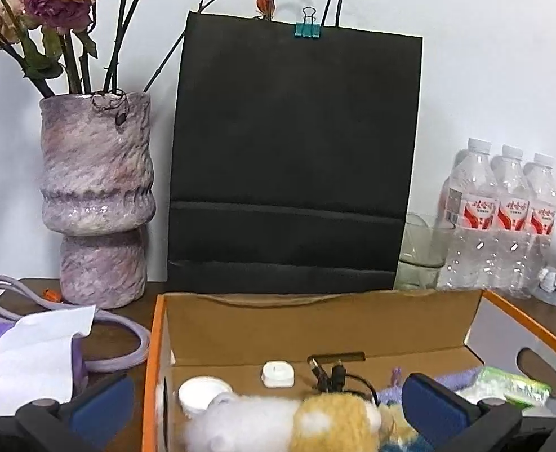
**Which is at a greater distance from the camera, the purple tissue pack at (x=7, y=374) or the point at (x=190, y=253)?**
The point at (x=190, y=253).

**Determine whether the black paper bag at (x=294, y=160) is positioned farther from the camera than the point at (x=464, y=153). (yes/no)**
No.

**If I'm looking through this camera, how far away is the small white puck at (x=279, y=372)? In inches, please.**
Approx. 13.5 inches.

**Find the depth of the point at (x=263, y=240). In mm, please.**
Approx. 447 millimeters.

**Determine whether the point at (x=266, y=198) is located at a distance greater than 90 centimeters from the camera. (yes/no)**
No.

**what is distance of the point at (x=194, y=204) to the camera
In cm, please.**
Approx. 42.8 centimeters.

